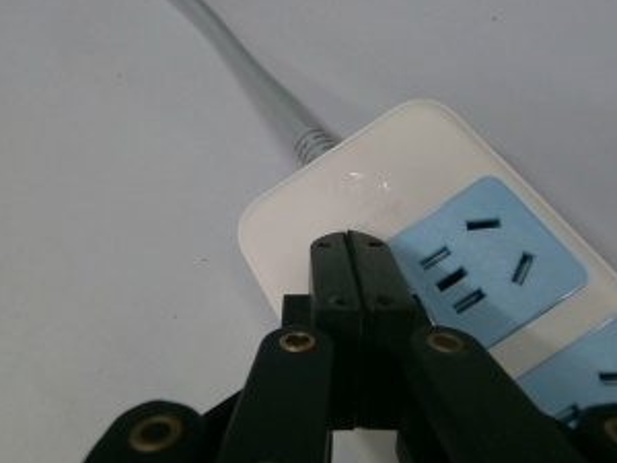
depth from camera for pixel (19, 114)
A rough figure will do. about 211 millimetres
Tell me the distance from the camera to the white blue-faced plastic power strip @ (441, 245). A rough figure will do. about 109 millimetres
depth of pixel (116, 387) relative to pixel (568, 381), how much more
A rough figure will do. about 54 millimetres
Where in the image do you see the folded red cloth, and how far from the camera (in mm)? not in the image
